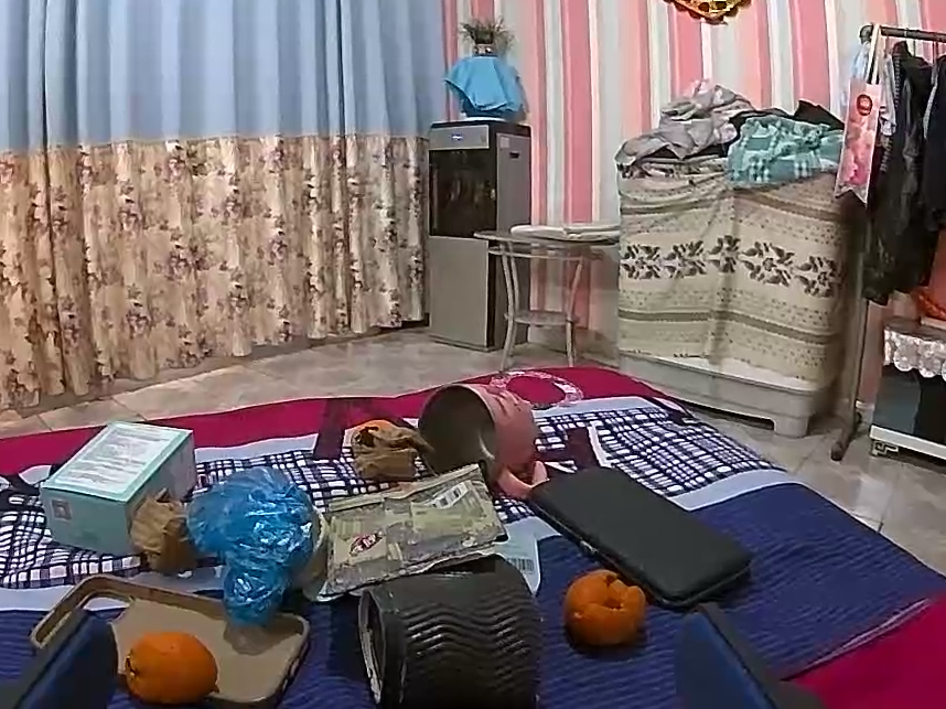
- the blue plastic bag at pixel (x=254, y=522) compared to the teal box, nearer: blue plastic bag
- measured distance the teal box at pixel (x=130, y=462) to the blue plastic bag at pixel (x=254, y=522) (centimeters): 13.1
- object width the blue plastic bag at pixel (x=254, y=522) (centimeters): 5.9
